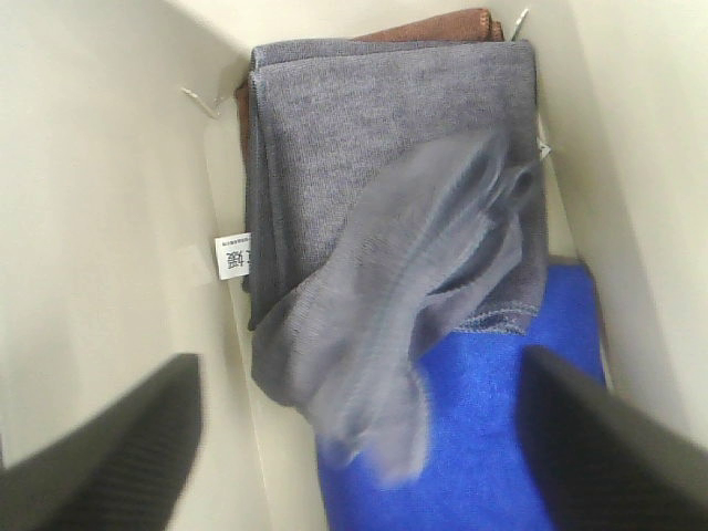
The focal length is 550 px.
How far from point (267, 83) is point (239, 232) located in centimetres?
9.4

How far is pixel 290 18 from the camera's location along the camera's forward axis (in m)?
0.36

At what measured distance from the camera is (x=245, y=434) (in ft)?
1.11

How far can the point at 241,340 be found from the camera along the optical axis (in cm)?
35.7

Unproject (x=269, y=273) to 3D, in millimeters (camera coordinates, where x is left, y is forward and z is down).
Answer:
(51, 330, 16)

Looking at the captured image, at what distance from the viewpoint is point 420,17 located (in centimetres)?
35.8

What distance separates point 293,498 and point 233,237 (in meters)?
0.16

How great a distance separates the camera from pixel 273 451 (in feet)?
1.11

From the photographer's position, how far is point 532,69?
0.33 meters

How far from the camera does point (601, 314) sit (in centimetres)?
33.1

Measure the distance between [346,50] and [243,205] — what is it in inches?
4.56

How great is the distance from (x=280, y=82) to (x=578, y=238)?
0.20m

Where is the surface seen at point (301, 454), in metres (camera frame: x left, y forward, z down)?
(0.032, 0.339, 0.126)

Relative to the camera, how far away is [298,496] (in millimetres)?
336

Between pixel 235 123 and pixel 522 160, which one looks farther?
pixel 235 123
